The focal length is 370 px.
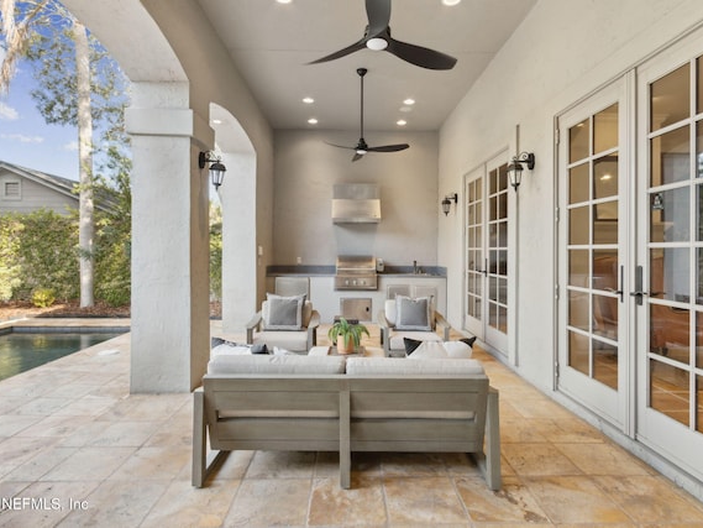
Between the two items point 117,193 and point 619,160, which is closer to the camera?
point 619,160

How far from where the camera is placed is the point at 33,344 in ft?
18.0

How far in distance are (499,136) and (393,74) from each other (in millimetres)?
1626

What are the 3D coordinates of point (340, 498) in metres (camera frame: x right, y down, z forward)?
(-0.06, 1.19, 1.88)

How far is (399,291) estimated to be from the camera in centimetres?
672

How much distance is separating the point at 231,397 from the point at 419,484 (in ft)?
3.64

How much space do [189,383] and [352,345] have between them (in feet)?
5.00

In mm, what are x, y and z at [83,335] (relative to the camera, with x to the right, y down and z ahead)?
(-4450, 1190, 6108)

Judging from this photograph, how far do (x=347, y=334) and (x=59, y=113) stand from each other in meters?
9.08

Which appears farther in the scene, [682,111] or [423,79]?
[423,79]

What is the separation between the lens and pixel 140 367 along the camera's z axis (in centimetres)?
334

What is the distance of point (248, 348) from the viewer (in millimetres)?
2277

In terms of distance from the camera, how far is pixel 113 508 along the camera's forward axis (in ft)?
5.85

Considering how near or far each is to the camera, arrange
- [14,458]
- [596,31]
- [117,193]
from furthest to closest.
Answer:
[117,193]
[596,31]
[14,458]

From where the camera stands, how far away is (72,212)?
7.95 metres

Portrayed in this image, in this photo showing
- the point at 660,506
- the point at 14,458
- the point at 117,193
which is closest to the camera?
the point at 660,506

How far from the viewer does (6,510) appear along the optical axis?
1768 mm

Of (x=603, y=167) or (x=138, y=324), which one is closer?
(x=603, y=167)

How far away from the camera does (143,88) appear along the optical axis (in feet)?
10.7

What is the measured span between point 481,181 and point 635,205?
295cm

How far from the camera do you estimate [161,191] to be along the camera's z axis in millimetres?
3315

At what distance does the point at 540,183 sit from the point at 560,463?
236 centimetres

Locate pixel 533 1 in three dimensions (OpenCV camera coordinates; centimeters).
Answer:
(167, -241, 345)
